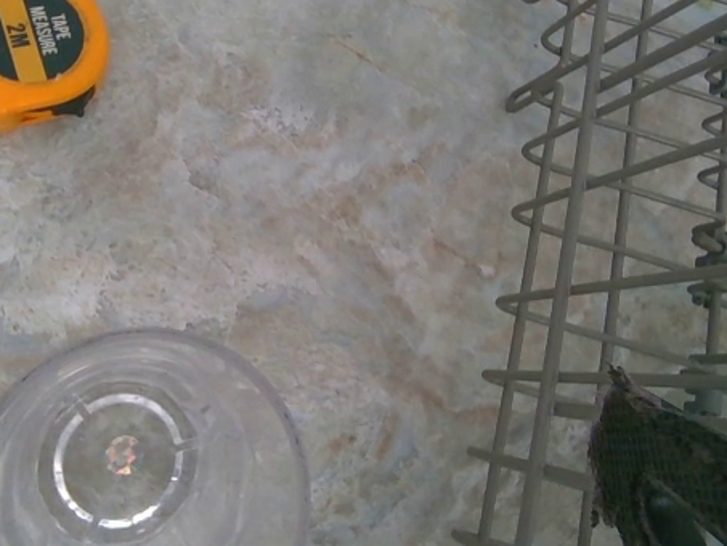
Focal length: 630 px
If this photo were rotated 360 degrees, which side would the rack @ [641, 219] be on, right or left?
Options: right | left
right
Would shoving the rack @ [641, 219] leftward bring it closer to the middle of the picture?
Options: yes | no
yes
